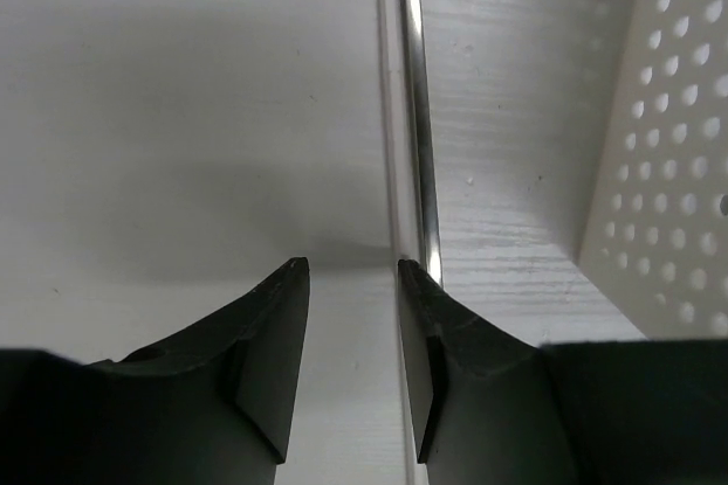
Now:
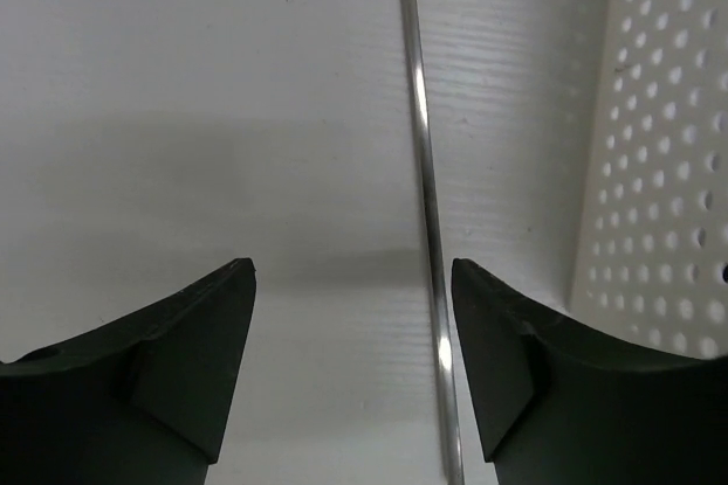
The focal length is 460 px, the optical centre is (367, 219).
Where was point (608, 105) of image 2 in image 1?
[647, 29]
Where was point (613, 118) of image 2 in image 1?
[653, 46]
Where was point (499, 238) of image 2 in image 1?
[504, 188]
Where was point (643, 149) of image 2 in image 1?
[691, 87]
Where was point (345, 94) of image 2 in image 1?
[323, 15]
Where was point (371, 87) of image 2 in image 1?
[355, 6]
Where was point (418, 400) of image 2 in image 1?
hidden
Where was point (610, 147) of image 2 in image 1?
[645, 83]
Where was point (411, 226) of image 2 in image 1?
[404, 175]
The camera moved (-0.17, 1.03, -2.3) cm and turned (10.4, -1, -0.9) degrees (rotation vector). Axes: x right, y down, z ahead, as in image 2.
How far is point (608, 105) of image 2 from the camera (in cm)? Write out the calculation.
In image 1: (647, 29)
Lens distortion: small
Without the rotation = (647, 29) rotated by (-10.4, 1, 0.9) degrees = (645, 124)
Parallax in x = 645 − 608 = 37 px
Pixels from centre = 645 − 367 = 278 px
Depth = (focal length × move right − pixels from centre × move ahead) / parallax = (460 × (-0.17) − 278 × (-2.3)) / 37 = (-78.2 − (-639.4)) / 37 = 561.2 / 37 = 15.2 cm
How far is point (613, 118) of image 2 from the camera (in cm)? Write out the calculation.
In image 1: (653, 46)
Lens distortion: small
Without the rotation = (653, 46) rotated by (-10.4, 1, 0.9) degrees = (652, 139)
Parallax in x = 652 − 613 = 39 px
Pixels from centre = 652 − 367 = 285 px
Depth = (focal length × move right − pixels from centre × move ahead) / parallax = (460 × (-0.17) − 285 × (-2.3)) / 39 = (-78.2 − (-655.5)) / 39 = 577.3 / 39 = 14.8 cm
